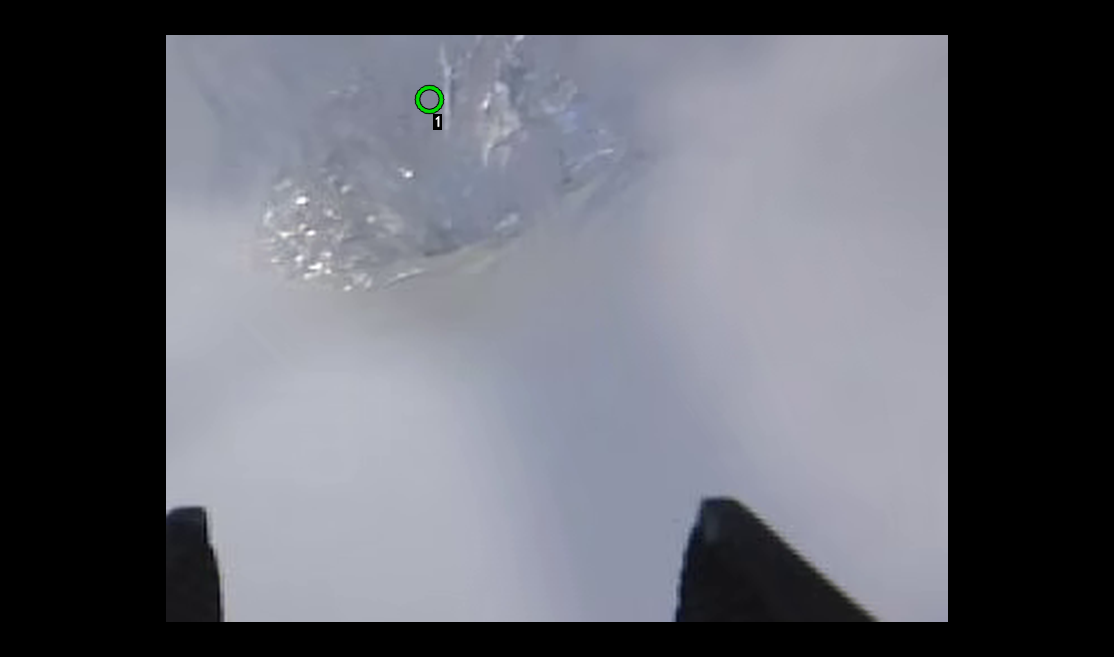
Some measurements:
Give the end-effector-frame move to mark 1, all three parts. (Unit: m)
left: 0.00; up: 0.02; forward: 0.11
